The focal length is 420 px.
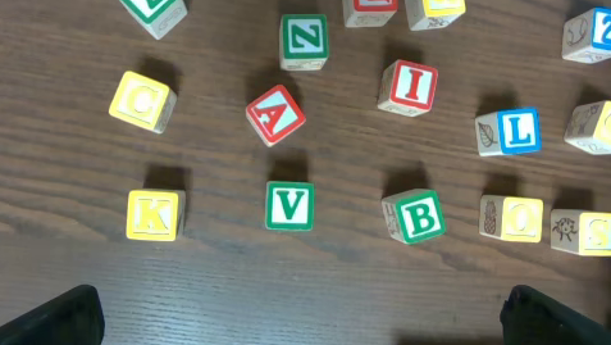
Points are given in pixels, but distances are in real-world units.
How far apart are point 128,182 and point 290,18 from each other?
0.512 feet

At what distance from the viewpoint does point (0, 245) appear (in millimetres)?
274

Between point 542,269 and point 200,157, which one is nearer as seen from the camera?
point 200,157

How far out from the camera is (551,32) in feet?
1.069

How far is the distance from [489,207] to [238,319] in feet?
0.647

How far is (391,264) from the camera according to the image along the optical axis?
1.011ft

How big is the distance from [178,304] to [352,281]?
0.124 m

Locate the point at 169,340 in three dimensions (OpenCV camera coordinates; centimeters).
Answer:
(-9.4, 11.6, 28.8)

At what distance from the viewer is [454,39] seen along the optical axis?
31.6 cm

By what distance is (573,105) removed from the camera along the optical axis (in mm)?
328

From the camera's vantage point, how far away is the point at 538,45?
32.4cm

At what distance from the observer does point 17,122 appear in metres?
0.276

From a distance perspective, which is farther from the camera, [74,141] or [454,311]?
[454,311]

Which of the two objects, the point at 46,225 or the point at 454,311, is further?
the point at 454,311

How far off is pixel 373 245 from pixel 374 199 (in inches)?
1.33

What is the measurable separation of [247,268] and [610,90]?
0.316 m

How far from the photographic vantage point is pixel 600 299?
329 millimetres

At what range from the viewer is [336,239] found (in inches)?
11.93

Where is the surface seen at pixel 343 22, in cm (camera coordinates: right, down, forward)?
(2.8, -11.1, 30.5)

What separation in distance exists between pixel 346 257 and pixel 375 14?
171mm

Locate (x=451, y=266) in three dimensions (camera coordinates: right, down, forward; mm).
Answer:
(109, 70, 314)
